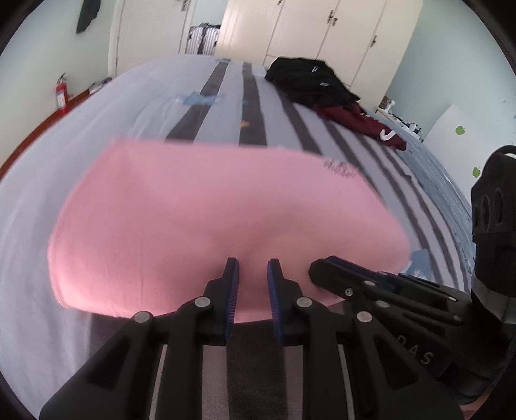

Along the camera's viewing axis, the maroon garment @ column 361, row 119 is 0.481 metres out.
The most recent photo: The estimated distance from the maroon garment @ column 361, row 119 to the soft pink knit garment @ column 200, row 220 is 0.558 metres.
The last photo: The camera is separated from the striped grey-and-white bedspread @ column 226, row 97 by 0.372 metres.
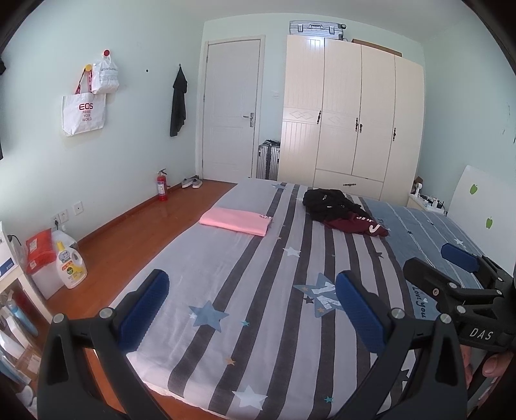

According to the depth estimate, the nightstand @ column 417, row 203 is 1.541 metres from the camera.
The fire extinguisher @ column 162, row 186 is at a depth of 2.164 metres.
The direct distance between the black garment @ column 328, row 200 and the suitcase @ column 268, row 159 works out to 1.352 metres.
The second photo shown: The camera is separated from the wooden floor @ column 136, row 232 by 1.597 metres.
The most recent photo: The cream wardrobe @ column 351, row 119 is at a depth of 1.696 metres.
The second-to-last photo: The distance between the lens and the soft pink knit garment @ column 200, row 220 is 0.149 metres.
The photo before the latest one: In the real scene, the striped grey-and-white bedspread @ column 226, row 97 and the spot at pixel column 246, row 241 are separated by 0.350 metres, point to point.
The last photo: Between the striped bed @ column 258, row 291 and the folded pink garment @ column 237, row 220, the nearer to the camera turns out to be the striped bed.
